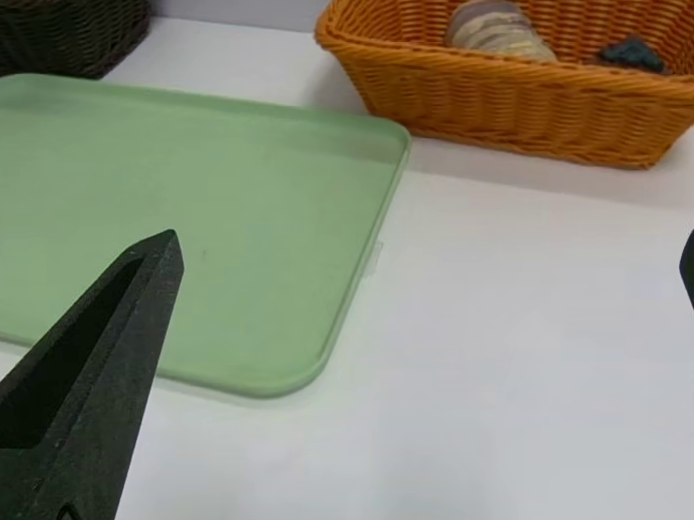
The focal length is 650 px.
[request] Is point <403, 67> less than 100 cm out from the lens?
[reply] Yes
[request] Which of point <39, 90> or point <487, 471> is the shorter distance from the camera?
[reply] point <487, 471>
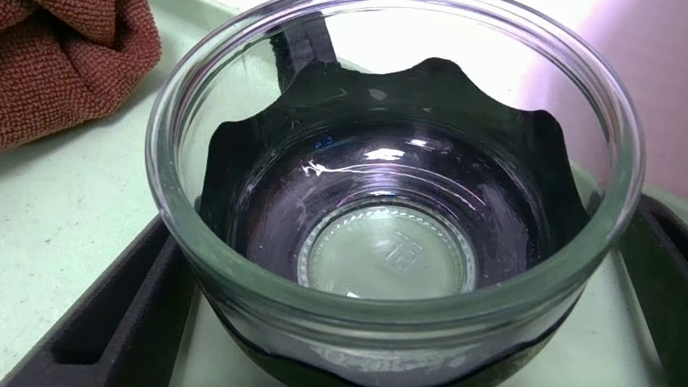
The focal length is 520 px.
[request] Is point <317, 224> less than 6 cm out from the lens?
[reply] No
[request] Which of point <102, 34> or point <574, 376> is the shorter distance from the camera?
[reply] point <574, 376>
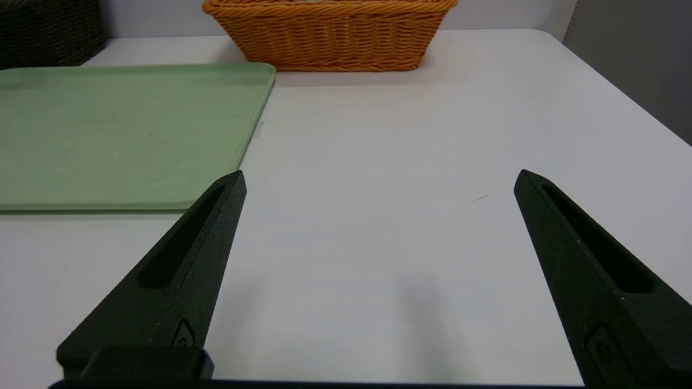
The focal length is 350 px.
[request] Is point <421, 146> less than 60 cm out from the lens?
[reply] Yes
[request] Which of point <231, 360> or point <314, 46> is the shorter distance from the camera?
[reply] point <231, 360>
